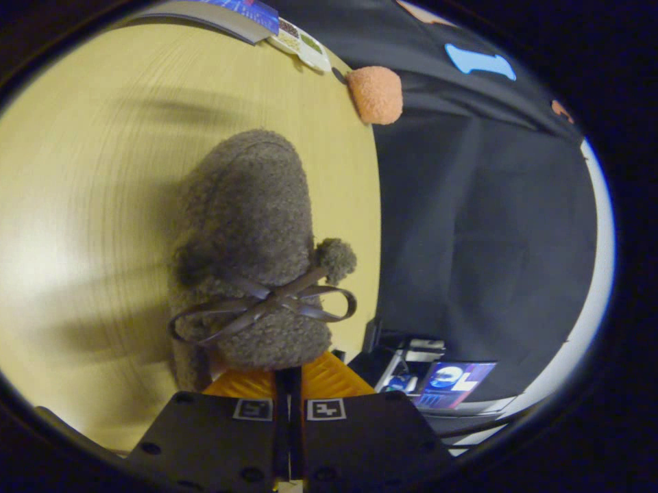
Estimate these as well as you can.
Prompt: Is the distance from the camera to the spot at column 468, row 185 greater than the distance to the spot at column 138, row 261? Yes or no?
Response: Yes

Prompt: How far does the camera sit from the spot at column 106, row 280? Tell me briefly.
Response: It's about 7.1 centimetres away.

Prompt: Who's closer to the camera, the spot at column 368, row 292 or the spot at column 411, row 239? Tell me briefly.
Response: The spot at column 368, row 292, it seems.

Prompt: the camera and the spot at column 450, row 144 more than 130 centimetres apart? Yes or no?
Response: No

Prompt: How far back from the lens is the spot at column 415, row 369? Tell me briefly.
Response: Close to 89.3 centimetres.

